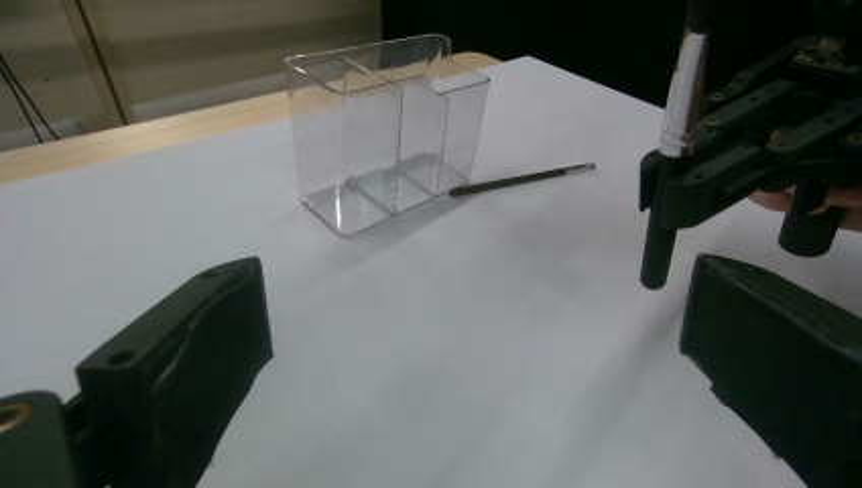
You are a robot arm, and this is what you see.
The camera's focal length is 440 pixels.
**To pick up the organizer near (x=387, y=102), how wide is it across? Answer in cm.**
Approx. 13.1 cm

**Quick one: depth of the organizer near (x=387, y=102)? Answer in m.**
Approx. 0.249 m

